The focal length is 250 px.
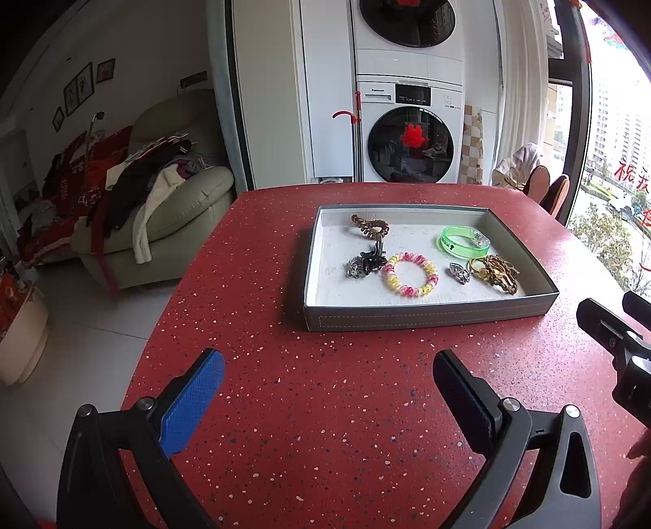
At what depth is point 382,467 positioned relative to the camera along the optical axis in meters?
0.14

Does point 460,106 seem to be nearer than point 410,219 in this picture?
No

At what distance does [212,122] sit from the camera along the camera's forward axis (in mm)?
1116

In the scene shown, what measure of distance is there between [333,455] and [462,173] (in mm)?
1614

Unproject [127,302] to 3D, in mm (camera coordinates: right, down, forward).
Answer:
(-1149, 137, 1095)

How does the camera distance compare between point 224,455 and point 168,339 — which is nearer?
point 224,455

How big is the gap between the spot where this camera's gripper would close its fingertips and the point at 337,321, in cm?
9.6

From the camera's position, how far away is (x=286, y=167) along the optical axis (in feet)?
3.51

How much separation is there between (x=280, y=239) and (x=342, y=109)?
113.5cm

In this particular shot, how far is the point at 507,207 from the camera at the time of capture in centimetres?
44.6

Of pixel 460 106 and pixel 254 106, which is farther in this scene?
pixel 460 106

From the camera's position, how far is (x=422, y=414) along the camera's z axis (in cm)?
16.7

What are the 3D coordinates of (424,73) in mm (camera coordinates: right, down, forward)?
(496, -1061, 903)

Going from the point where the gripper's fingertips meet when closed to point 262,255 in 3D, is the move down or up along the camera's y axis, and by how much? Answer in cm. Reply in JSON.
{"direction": "up", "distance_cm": 6.7}

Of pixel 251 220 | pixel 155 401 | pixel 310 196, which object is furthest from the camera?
pixel 310 196

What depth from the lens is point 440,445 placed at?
5.66 inches

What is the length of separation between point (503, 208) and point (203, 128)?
4.791 feet

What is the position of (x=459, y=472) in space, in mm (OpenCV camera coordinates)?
(95, 142, 123)

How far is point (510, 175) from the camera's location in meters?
0.87

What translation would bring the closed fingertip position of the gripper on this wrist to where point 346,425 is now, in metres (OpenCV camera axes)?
(0.014, 0.077, 0.037)

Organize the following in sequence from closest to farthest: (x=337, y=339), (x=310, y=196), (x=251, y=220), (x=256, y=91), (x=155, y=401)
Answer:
(x=155, y=401) < (x=337, y=339) < (x=251, y=220) < (x=310, y=196) < (x=256, y=91)

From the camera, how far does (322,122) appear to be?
1182 millimetres

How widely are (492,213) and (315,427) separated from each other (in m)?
0.40

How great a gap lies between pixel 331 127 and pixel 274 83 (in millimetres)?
464

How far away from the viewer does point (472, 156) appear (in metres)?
1.22

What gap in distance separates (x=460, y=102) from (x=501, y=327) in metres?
1.38

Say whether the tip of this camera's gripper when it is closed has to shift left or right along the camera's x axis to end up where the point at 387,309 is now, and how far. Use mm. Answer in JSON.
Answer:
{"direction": "right", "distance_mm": 52}
